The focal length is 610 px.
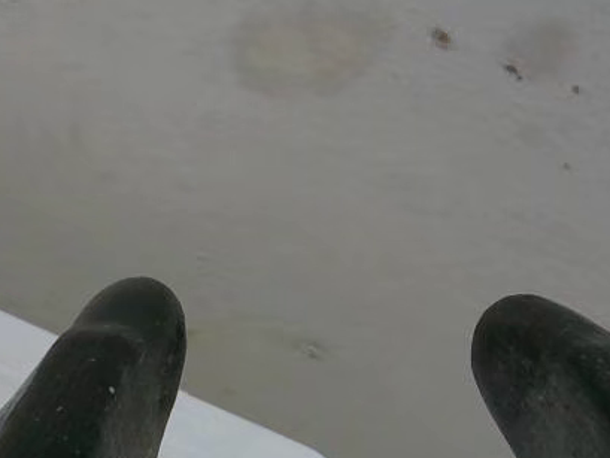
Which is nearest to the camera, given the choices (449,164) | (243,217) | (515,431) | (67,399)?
(67,399)

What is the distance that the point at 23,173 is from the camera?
38.3cm

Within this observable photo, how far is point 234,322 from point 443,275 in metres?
0.133

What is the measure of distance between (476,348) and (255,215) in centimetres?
24.4

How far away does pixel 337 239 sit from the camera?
0.329 meters

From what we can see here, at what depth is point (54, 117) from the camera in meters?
0.359

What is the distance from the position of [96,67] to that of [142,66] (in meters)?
0.030

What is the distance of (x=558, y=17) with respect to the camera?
258 millimetres

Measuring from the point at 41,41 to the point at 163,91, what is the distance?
0.266 ft

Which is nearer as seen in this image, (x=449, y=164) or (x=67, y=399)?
(x=67, y=399)

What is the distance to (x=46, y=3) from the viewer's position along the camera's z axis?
33.3 cm

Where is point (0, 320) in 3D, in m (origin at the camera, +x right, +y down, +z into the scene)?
(-0.142, 0.042, 0.274)

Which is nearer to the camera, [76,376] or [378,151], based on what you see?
[76,376]

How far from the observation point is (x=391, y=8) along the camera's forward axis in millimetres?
278

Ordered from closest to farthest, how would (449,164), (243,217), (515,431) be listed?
(515,431) → (449,164) → (243,217)

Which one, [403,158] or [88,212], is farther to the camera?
[88,212]

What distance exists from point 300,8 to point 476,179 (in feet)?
0.383

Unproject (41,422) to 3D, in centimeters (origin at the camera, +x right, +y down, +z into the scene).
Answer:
(-2.7, 2.0, 5.9)

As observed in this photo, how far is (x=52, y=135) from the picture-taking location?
0.365 metres

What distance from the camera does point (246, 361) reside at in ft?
1.251

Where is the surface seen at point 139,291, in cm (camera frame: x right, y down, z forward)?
(-2.7, 1.0, 9.7)

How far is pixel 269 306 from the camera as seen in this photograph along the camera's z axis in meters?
0.360

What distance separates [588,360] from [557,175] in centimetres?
22.5
